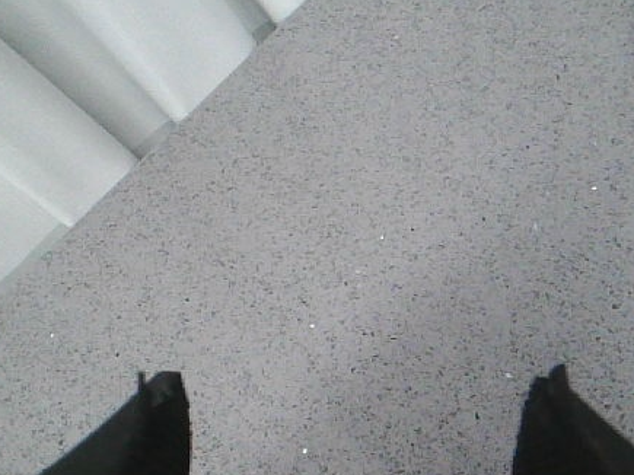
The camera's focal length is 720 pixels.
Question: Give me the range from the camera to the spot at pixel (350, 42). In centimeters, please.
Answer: 54.5 cm

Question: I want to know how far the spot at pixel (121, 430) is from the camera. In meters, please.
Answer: 0.092 m

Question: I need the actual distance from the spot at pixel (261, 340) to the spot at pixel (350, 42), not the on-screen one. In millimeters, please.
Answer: 239 mm

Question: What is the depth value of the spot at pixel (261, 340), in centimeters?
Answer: 45.5 cm

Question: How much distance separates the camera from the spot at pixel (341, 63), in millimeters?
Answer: 539 mm

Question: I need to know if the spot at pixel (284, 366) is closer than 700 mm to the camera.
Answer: yes

